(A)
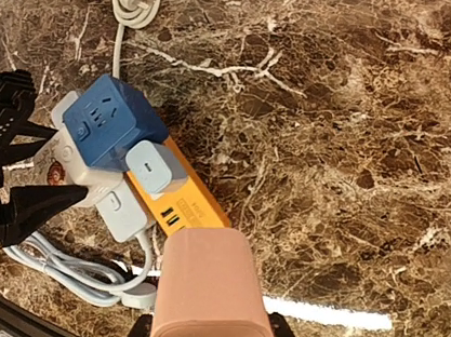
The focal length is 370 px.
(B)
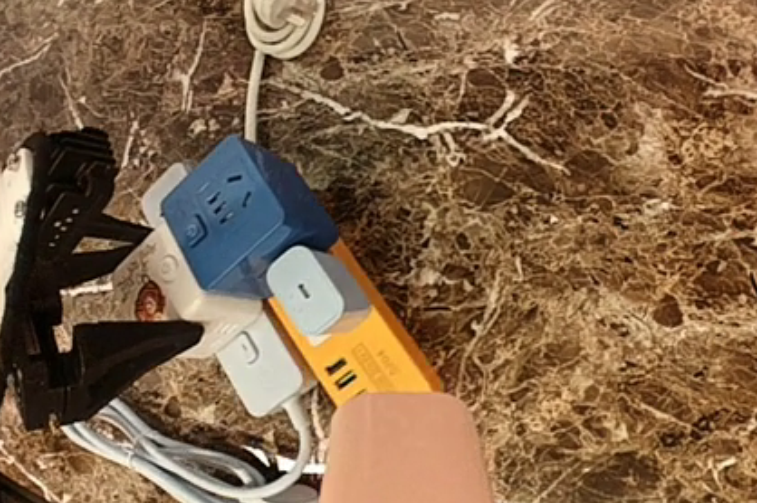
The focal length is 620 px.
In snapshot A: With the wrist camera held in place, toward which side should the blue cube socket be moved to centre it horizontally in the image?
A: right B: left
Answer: A
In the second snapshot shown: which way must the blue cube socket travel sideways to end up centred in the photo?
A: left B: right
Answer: B
